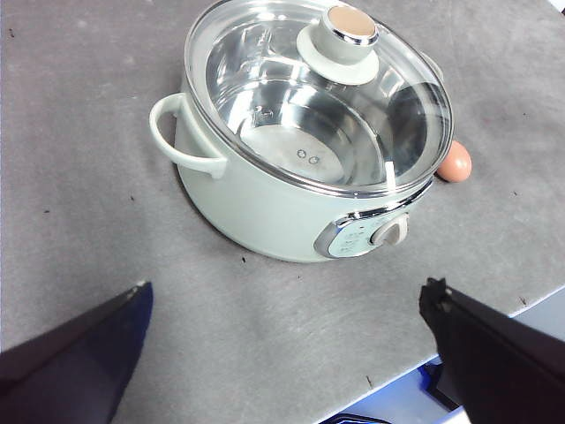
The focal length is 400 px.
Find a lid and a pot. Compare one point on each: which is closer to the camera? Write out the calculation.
Lid: pixel (322, 98), depth: about 45.3 cm
Pot: pixel (266, 195), depth: about 29.8 cm
Depths: 29.8 < 45.3
Closer: pot
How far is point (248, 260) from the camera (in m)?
0.391
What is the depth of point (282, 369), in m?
0.348
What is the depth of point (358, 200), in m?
0.292
